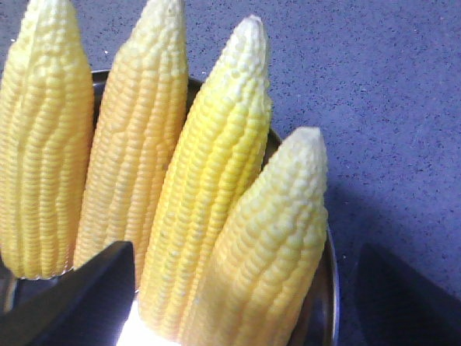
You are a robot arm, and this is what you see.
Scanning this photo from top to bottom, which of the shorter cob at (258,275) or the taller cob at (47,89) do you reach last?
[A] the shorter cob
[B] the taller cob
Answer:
[A]
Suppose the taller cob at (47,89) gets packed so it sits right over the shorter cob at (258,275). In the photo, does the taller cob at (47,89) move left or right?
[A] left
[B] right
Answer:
[B]
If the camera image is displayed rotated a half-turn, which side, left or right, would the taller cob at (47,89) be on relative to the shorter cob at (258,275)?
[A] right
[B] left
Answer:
[A]
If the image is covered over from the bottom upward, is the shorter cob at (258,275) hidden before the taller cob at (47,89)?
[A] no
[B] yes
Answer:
[B]
